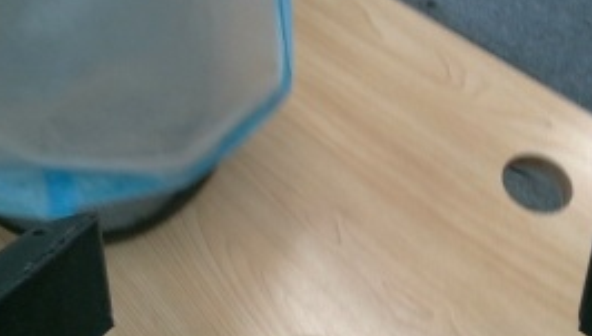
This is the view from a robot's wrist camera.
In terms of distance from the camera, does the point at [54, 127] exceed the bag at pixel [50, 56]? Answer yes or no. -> yes
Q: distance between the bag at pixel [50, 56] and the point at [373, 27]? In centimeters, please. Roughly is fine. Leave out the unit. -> 33
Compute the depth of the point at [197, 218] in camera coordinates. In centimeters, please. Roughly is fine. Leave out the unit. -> 33
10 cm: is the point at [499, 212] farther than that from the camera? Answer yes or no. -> yes
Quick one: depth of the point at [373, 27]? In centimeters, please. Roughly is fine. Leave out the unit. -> 43
